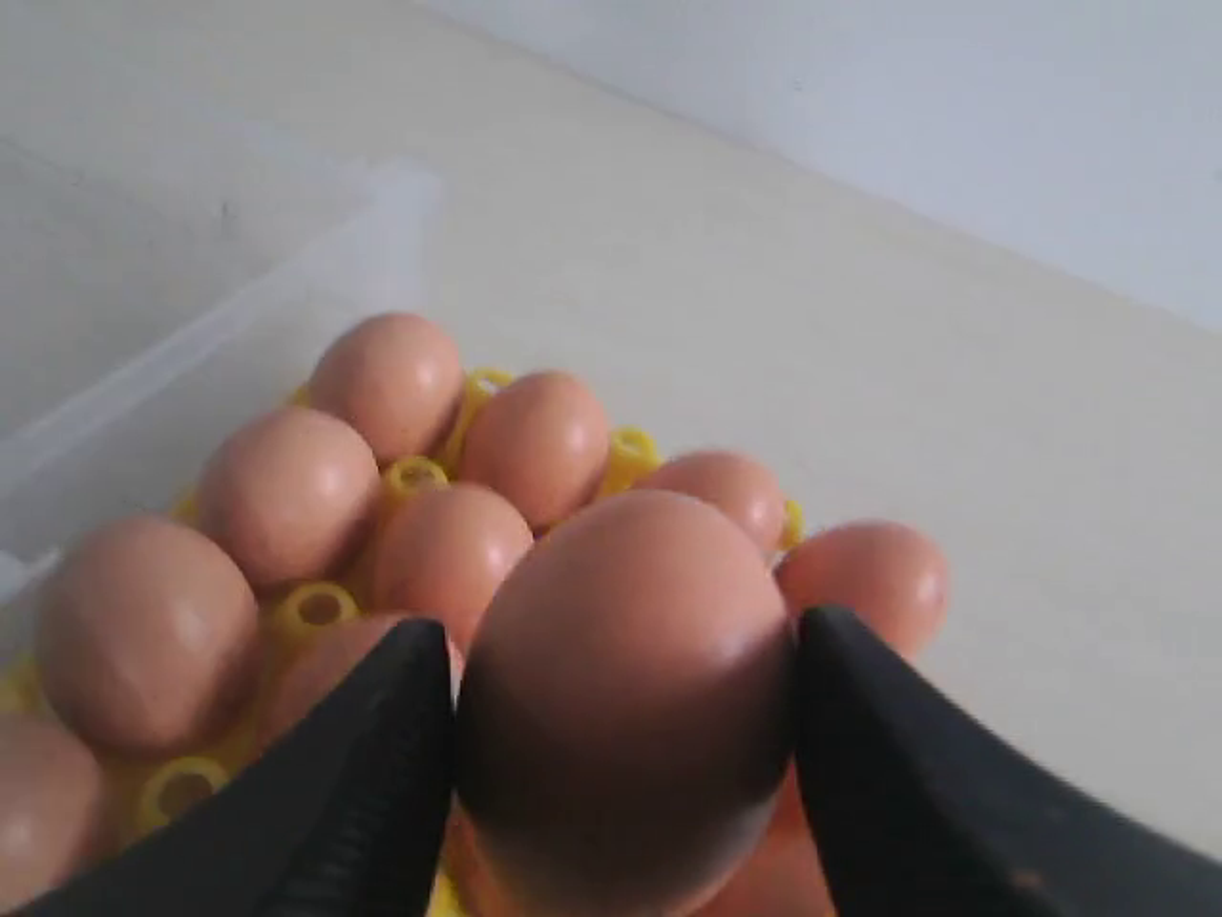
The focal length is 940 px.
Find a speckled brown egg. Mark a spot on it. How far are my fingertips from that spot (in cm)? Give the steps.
Where the fingertips would meet: at (620, 687), depth ≈ 12.0 cm
Speckled brown egg: at (291, 486), depth ≈ 22.0 cm
Forward = object depth − fingertip depth = 22.0 − 12.0 = 10.0 cm
Right of the fingertips ≈ -7.5 cm
Down from the fingertips ≈ -1.9 cm
Total distance = √(forward² + right² + down²) = √(10.0² + (-7.5)² + (-1.9)²) = 12.6 cm
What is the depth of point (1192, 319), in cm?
51.2
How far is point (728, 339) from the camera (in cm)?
40.7
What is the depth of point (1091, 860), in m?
0.07
